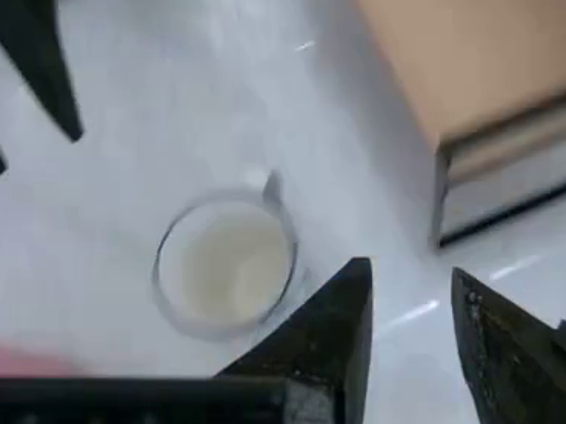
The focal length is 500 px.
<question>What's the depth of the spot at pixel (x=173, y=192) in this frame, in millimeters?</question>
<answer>444 millimeters.</answer>
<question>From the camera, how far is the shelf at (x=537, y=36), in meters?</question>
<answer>0.247 meters.</answer>
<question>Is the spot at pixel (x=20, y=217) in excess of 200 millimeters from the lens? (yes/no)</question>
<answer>Yes.</answer>
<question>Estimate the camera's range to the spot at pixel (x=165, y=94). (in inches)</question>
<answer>18.9 inches.</answer>
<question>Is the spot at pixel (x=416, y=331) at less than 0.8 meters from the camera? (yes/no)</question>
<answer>Yes.</answer>
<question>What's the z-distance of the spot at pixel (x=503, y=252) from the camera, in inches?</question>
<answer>14.1 inches.</answer>
